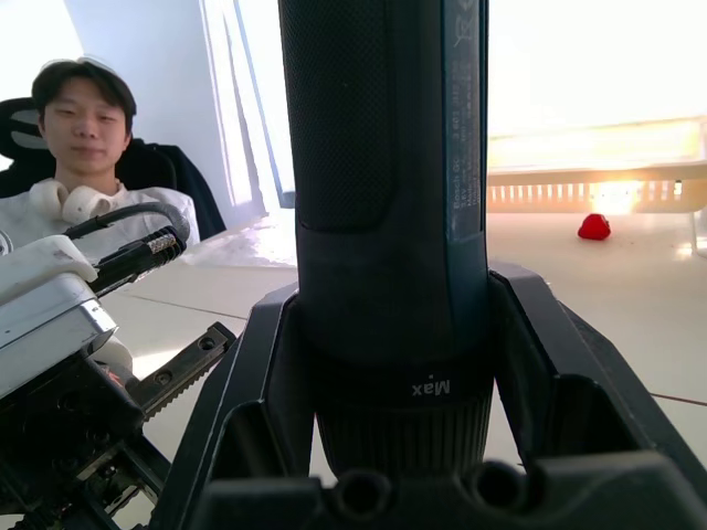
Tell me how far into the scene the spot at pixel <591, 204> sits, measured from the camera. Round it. The spot at pixel <591, 204> sits about 18 inches away.
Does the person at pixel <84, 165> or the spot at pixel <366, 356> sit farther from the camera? The farther one is the person at pixel <84, 165>.
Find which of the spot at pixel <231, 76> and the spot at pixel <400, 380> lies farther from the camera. The spot at pixel <231, 76> is deeper.
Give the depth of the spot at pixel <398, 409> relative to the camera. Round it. Maybe 3 inches.
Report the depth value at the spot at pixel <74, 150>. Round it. 33 inches.
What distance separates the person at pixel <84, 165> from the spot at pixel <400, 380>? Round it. Just about 38 inches.
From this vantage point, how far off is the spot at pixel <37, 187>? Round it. The depth is 32 inches.
